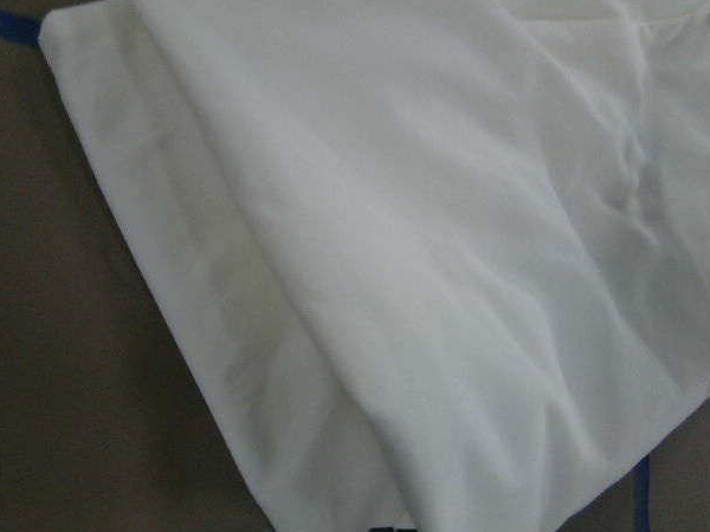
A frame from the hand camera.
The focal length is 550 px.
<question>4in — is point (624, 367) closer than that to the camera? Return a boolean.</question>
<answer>false</answer>
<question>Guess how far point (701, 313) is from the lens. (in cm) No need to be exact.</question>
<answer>27cm</answer>
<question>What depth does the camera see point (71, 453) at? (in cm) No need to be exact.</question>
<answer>16cm</answer>
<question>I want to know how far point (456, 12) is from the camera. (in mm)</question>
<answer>247mm</answer>
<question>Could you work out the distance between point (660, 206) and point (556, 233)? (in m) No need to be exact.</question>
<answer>0.07m</answer>
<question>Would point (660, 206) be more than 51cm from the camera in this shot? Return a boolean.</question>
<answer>false</answer>
